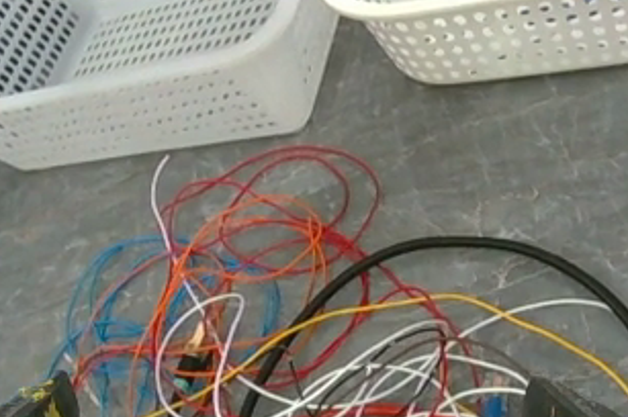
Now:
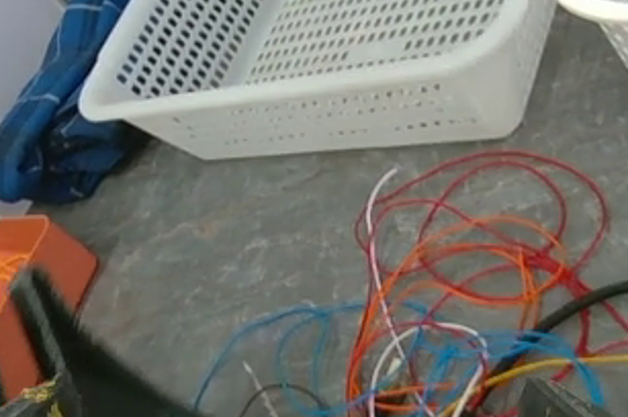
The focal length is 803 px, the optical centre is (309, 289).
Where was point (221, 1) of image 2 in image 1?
[36, 20]
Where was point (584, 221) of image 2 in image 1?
[364, 199]
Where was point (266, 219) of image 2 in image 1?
[84, 221]
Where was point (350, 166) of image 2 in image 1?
[162, 167]
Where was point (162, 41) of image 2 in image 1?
out of view
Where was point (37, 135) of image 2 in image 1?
out of view
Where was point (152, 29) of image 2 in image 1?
out of view
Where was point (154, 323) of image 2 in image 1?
out of view
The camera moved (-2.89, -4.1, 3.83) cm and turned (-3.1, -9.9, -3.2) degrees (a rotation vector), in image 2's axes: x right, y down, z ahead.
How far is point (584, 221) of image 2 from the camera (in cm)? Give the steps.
Match in image 1: (364, 199)
Lens distortion: small
Without the rotation = (364, 199) rotated by (3.1, 9.9, 3.2) degrees = (514, 159)
Shift in x = 514 - 584 = -70 px
Pixels from centre = 514 - 309 = 205 px
Depth = (focal length * move right - pixels from centre * move ahead) / shift = (803 * (-2.89) - 205 * 3.83) / (-70) = (-2320.67 - 785.15) / (-70) = -3105.82 / (-70) = 44.4 cm
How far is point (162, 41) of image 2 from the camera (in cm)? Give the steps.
Match in image 1: out of view, so can't triangulate
Depth by eye ~ 64.3 cm
